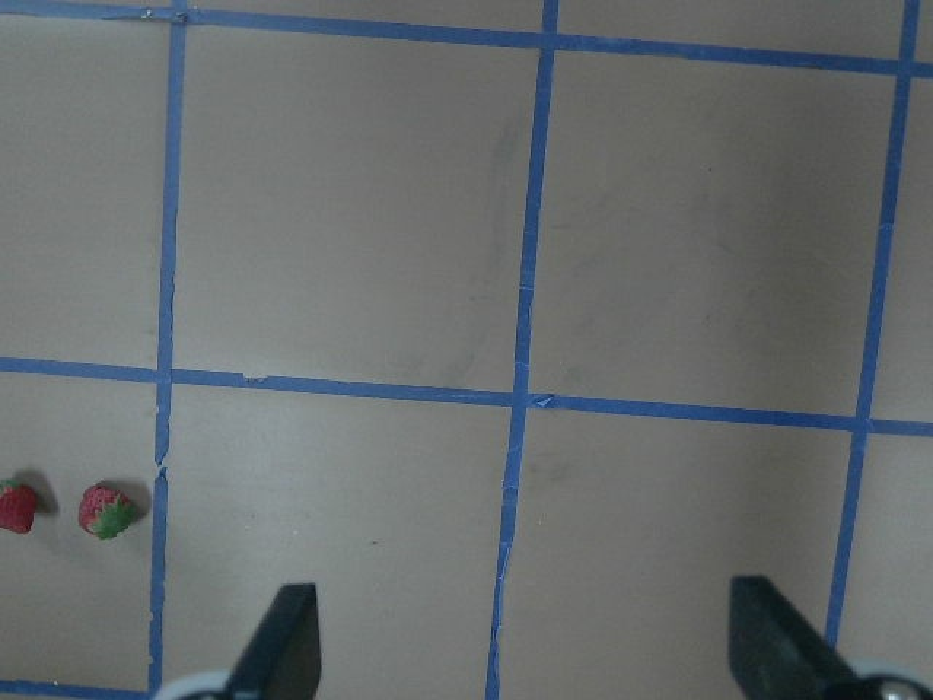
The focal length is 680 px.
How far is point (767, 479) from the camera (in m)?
0.470
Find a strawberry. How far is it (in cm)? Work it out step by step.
Location: (105, 514)
Edge pixels: (82, 501), (129, 524)
Size in the image = √((129 − 82)² + (524 − 501)²) = 52 px
Physical size ≈ 3.3 cm
Depth = focal length × physical size / size in the image = 680 × 3.3 / 52 = 43.2 cm
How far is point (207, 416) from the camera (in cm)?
46.6
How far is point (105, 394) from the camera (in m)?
0.464
